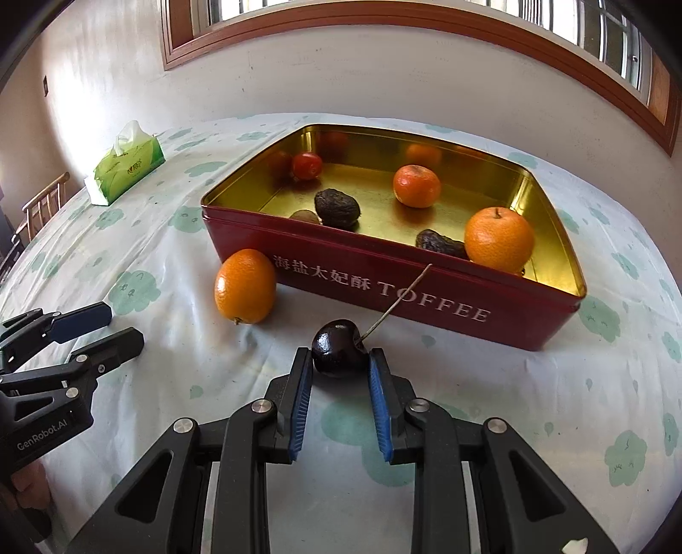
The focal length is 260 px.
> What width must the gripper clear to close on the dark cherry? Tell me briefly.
That'd be about 2.4 cm.
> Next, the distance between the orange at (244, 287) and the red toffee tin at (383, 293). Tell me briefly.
That's roughly 7.2 cm.
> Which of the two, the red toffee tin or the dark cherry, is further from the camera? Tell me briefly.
The red toffee tin.
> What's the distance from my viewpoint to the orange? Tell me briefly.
I'd estimate 12.7 cm.
